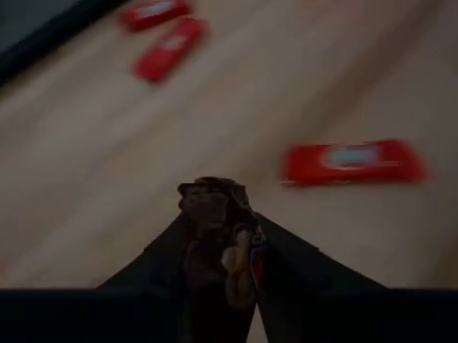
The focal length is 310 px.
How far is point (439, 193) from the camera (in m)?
0.215
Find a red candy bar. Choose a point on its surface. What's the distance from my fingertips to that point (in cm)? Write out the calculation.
Where the fingertips would meet: pixel (224, 228), depth: about 11.0 cm
Red candy bar: pixel (381, 161), depth: about 22.0 cm
Ahead = object depth - fingertip depth = 22.0 - 11.0 = 11.0 cm
Right of the fingertips: about 12.3 cm
Down from the fingertips: about -2.8 cm
Distance = sqrt(ahead^2 + right^2 + down^2) = sqrt(11.0^2 + 12.3^2 + (-2.8)^2) = 16.7 cm
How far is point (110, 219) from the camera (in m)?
0.241
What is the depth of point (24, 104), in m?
0.307
